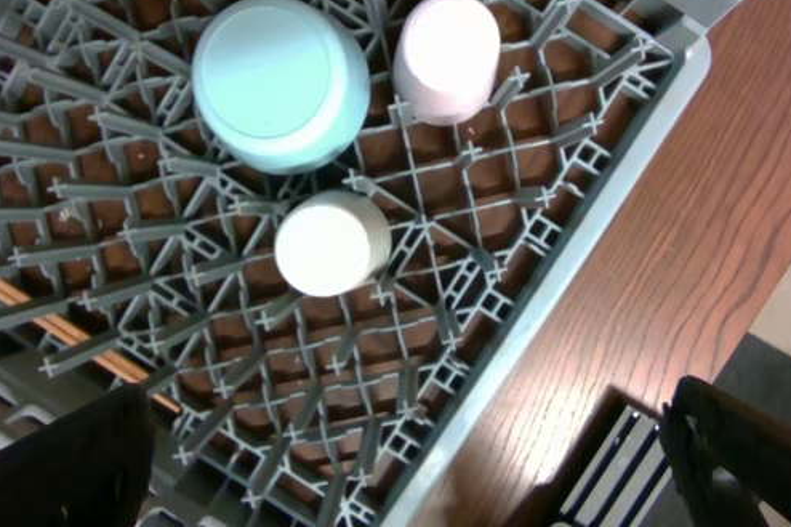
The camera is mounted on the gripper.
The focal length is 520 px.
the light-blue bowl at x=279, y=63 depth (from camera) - 32 cm
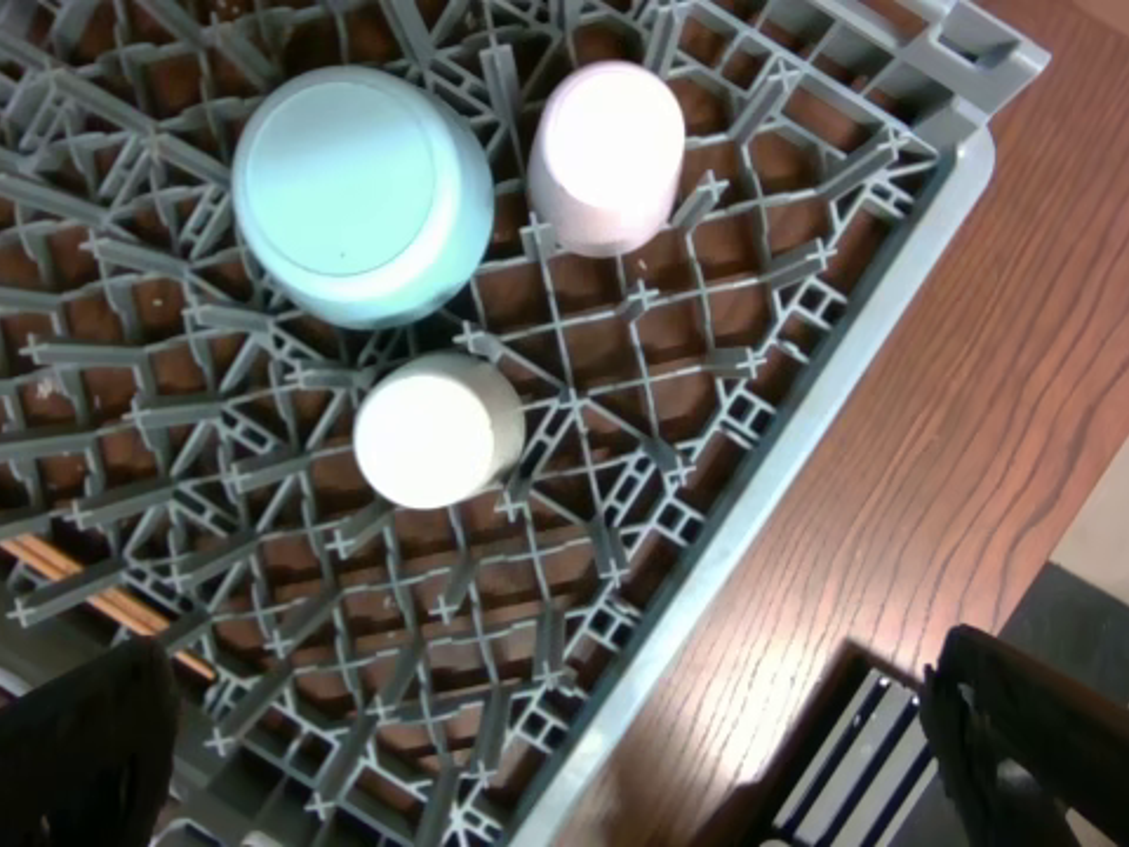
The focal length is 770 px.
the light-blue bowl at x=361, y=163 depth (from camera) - 32 cm
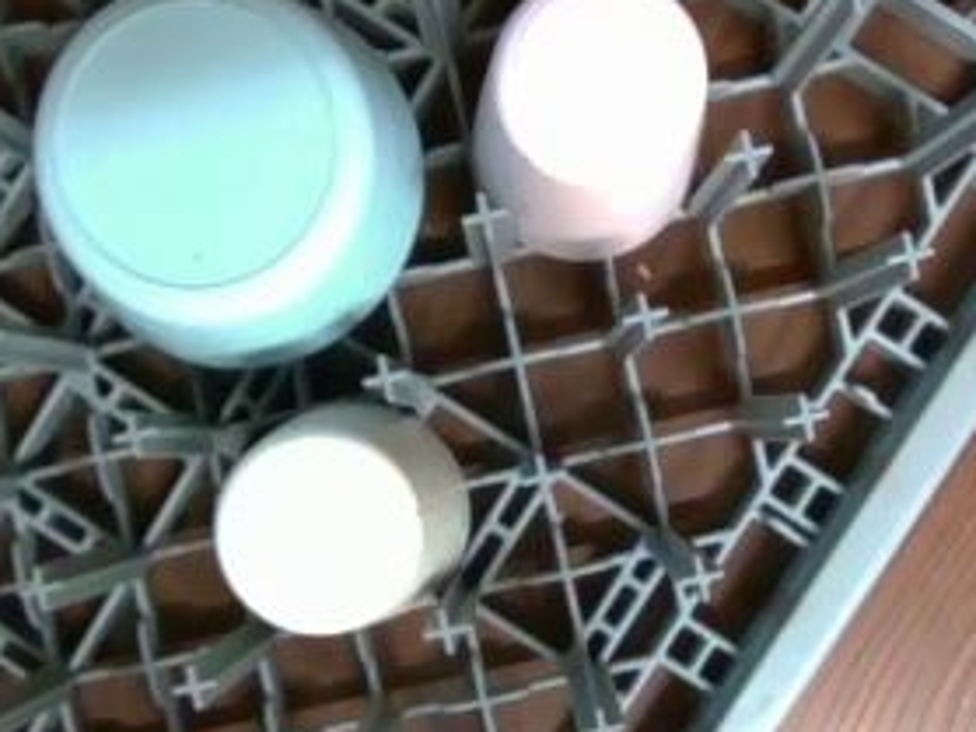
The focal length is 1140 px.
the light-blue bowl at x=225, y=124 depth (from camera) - 32 cm
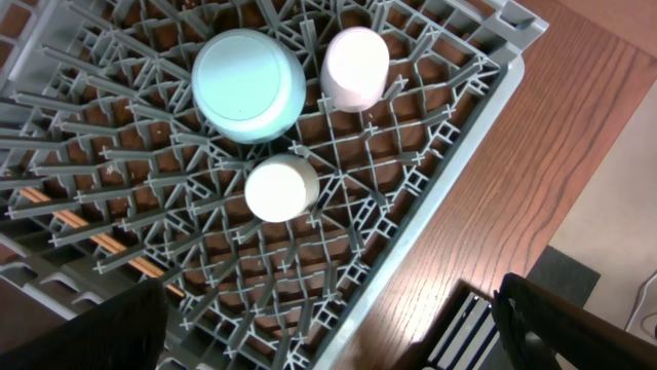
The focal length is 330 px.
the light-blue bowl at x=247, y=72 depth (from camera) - 32 cm
